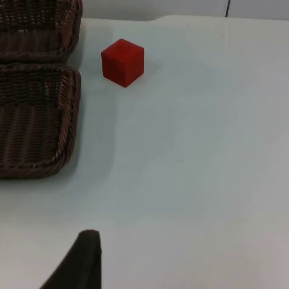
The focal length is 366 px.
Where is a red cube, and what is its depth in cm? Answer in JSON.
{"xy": [122, 63], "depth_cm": 55.9}
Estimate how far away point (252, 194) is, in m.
0.45
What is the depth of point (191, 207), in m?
0.45
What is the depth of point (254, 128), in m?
0.53
